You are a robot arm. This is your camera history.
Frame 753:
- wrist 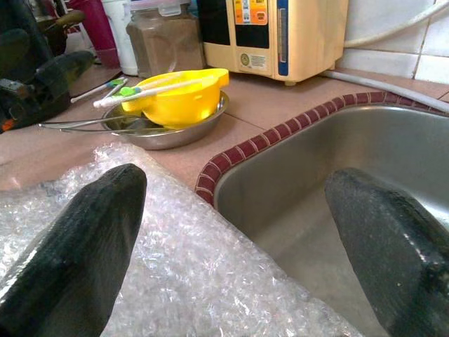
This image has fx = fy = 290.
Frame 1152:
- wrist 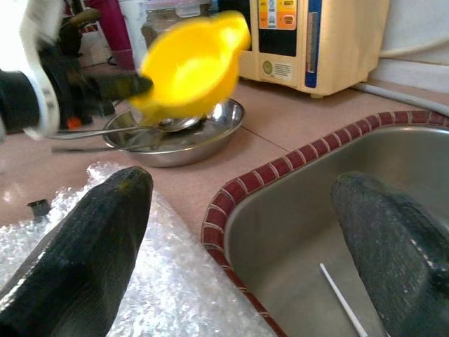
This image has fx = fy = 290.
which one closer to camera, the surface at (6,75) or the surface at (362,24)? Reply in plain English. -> The surface at (6,75).
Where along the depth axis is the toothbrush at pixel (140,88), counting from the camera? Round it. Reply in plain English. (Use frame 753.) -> Somewhere near 13 in.
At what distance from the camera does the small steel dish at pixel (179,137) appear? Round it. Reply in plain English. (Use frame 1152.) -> 14 in from the camera.
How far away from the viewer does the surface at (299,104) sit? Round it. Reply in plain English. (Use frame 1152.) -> 16 in.
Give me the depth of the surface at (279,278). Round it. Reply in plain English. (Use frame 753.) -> 5 in or so.
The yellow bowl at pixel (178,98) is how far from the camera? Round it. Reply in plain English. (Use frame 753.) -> The camera is 13 in from the yellow bowl at pixel (178,98).
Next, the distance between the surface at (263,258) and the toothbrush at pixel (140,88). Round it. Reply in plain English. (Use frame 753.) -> Around 10 in, point to point.
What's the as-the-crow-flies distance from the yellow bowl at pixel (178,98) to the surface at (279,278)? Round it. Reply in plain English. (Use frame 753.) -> Looks like 9 in.
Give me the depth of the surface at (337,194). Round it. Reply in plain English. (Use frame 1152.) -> About 4 in.
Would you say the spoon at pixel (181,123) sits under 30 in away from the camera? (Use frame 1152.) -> yes
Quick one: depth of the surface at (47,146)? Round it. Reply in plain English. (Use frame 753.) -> It's roughly 15 in from the lens.
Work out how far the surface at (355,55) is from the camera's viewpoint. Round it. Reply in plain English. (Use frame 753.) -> Approximately 19 in.
